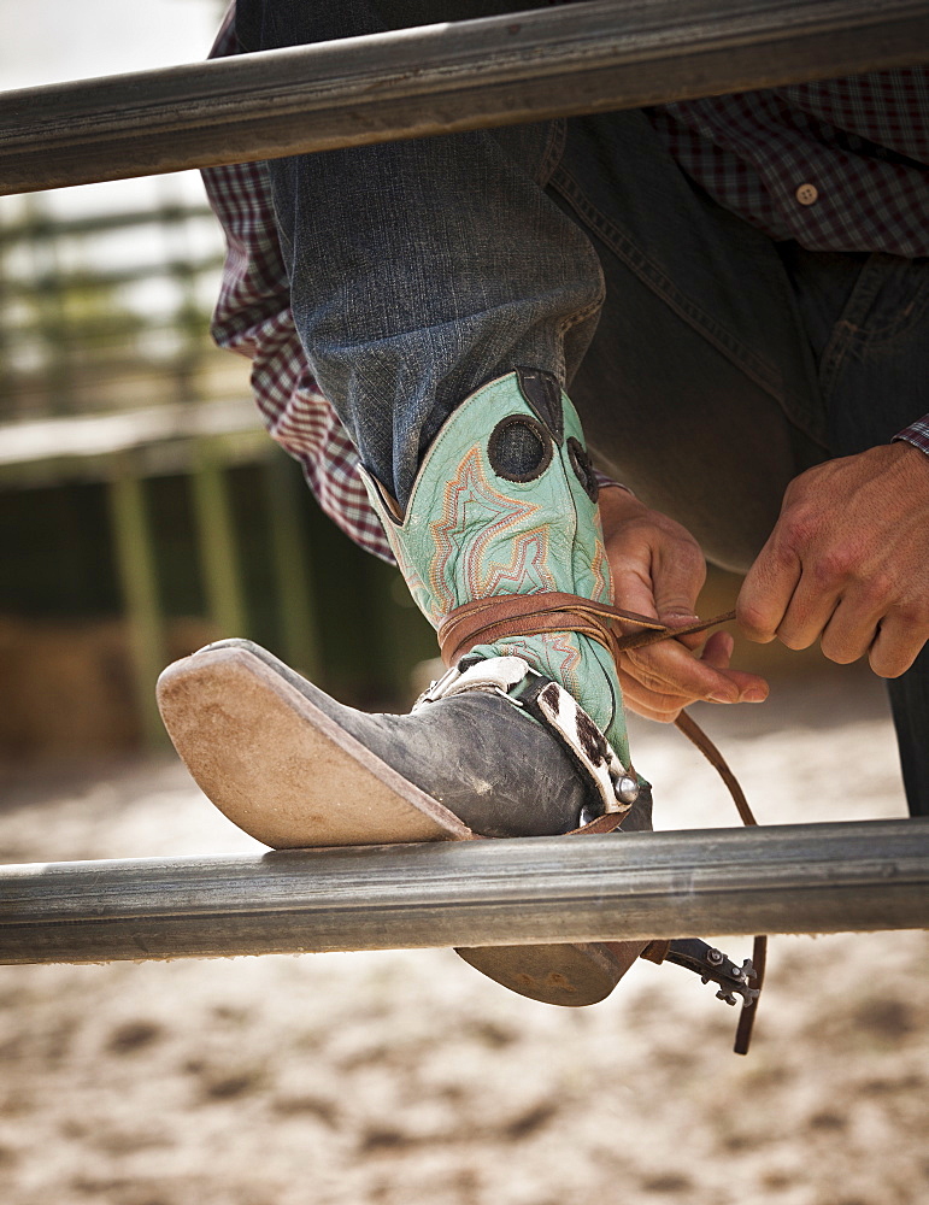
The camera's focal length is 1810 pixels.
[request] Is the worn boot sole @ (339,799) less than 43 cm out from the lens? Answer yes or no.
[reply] No
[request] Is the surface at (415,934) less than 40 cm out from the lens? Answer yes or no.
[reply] No
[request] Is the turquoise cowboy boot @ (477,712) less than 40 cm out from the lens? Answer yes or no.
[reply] No
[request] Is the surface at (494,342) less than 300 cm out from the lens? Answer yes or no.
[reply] Yes
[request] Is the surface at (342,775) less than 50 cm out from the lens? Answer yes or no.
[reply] No
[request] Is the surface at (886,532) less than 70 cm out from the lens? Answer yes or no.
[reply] No
